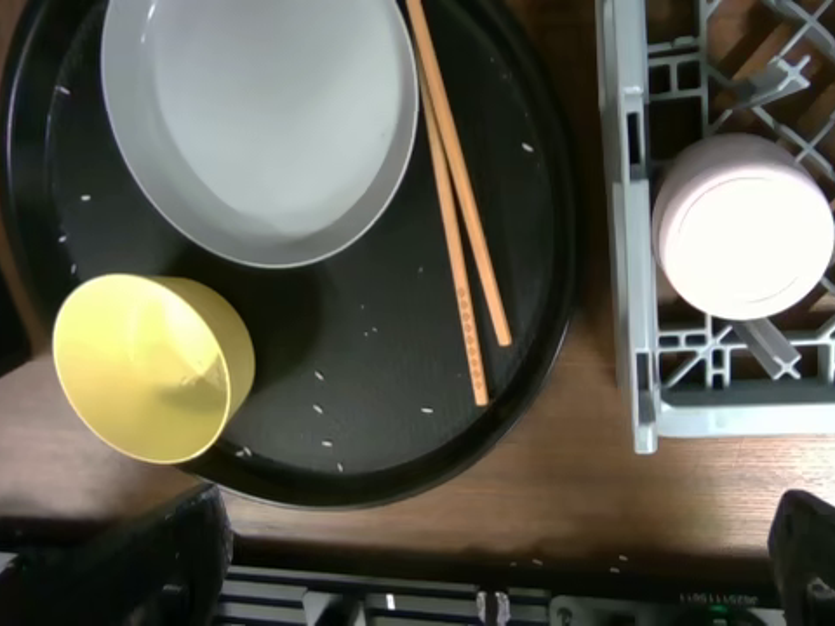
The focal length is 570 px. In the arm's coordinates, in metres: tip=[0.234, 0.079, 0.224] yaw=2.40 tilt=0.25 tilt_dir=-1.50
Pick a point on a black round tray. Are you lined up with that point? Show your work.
Black round tray: pixel (362, 390)
Spot straight below the gripper: (569, 275)
Offset right in the image ≈ -0.129 m
Offset up in the image ≈ -0.083 m
Image right, in the arm's axes = (cos(yaw), sin(yaw)) = (cos(2.40), sin(2.40)) = (-0.737, 0.675)
Image up, in the arm's axes = (-sin(yaw), cos(yaw)) = (-0.675, -0.737)
Move = offset right · image right + offset up · image up = -0.129 · (-0.737, 0.675) + (-0.083) · (-0.675, -0.737) = (0.151, -0.026) m
New position = tip + move = (0.234, 0.079) + (0.151, -0.026) = (0.385, 0.053) m
Length of the move = √(0.151² + (-0.026)²) = 0.153 m
Lined up (within 0.02 m)? 0.153 ≥ 0.02, so no
